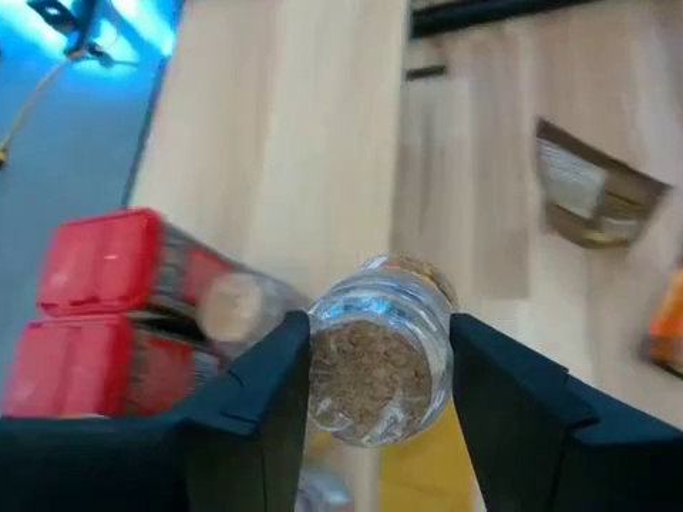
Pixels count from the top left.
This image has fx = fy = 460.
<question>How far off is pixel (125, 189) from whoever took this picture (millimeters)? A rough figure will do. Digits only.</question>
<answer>1795</answer>
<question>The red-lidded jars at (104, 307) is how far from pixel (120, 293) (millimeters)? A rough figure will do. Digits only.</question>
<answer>11</answer>
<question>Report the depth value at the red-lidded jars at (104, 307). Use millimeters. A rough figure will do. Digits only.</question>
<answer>198</answer>
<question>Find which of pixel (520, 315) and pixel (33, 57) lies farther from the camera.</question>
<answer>pixel (33, 57)</answer>
